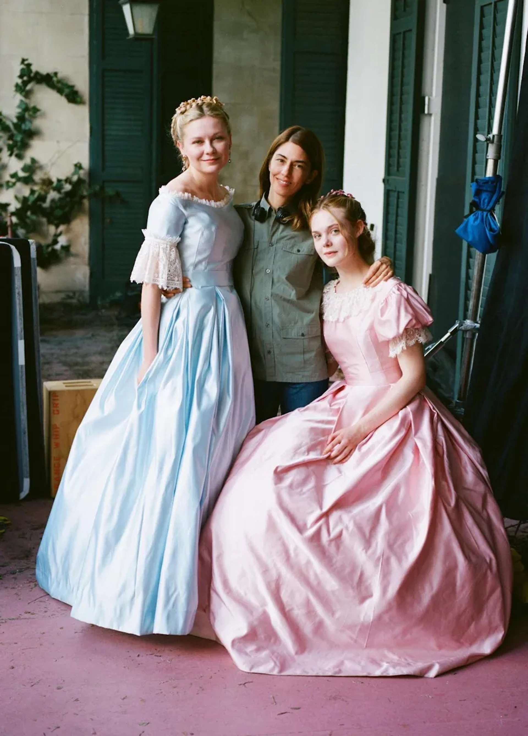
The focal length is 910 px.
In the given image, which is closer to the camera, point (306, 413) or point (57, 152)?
point (306, 413)

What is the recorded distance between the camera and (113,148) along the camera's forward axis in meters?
8.04

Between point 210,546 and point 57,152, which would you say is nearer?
point 210,546

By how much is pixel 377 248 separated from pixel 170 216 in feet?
10.6

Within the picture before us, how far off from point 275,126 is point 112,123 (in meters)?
1.72

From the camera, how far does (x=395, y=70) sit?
17.4 ft

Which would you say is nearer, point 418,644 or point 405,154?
point 418,644

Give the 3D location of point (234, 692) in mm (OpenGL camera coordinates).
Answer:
(-74, -822, -2312)

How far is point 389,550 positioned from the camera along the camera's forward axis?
2.44 metres

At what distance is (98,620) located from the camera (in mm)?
2578

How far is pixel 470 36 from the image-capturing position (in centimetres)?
486

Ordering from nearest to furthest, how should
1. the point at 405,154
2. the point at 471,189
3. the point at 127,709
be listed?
the point at 127,709 → the point at 471,189 → the point at 405,154

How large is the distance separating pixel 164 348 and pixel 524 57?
146 cm

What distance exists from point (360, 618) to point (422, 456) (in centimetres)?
48

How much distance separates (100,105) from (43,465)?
4933 millimetres

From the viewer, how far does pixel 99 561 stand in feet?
8.65

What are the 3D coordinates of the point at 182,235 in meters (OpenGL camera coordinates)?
(-0.24, 0.40, -2.72)

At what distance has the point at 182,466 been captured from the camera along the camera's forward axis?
8.56 ft

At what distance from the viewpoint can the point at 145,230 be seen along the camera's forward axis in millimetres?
2682

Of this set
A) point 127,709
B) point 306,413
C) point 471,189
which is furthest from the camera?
point 471,189

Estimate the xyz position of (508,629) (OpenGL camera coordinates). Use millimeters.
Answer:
(714, -761, -2658)

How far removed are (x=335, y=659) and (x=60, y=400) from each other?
1.81m

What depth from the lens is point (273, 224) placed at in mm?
2797
